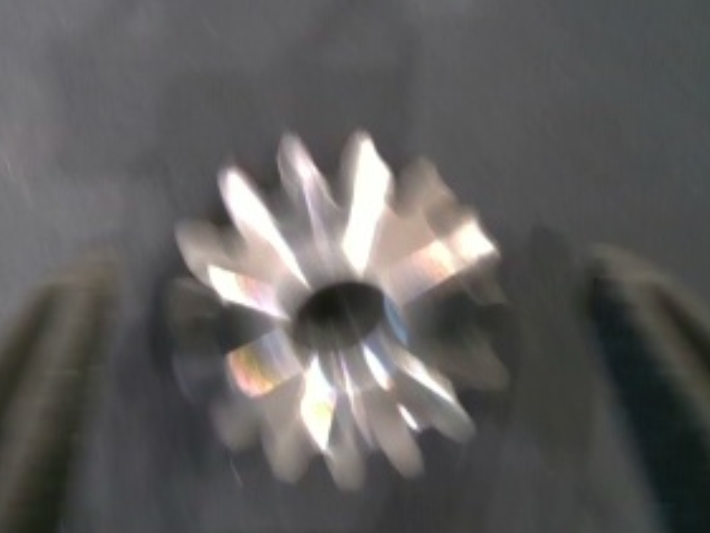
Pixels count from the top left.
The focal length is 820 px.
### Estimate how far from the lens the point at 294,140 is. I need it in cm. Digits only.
13.9

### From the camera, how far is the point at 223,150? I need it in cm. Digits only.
14.1

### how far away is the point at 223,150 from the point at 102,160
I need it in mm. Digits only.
21

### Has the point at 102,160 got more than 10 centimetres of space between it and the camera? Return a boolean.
True

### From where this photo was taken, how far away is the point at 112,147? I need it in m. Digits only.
0.140

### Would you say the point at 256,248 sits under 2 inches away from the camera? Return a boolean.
False

